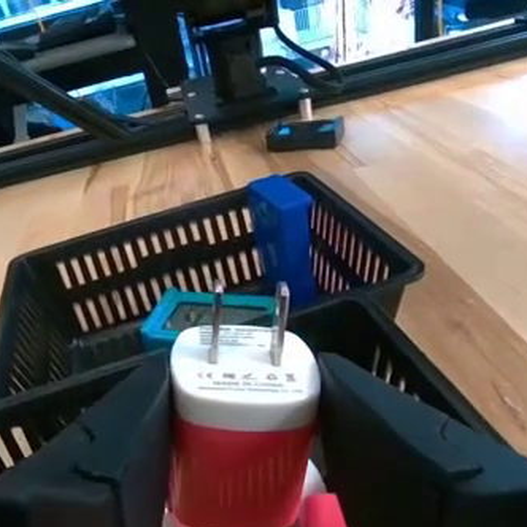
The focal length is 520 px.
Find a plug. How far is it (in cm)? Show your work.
Location: (245, 375)
Edge pixels: (175, 408), (316, 408)
Apparent size = 316 - 175 = 141 px
Real size: about 2.5 cm
Distance = focal length * real size / apparent size = 520 * 2.5 / 141 = 9.2 cm
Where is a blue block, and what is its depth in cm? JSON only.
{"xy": [280, 200], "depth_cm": 21.5}
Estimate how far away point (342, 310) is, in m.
0.161
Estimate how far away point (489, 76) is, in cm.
48.5
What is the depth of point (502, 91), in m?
0.449
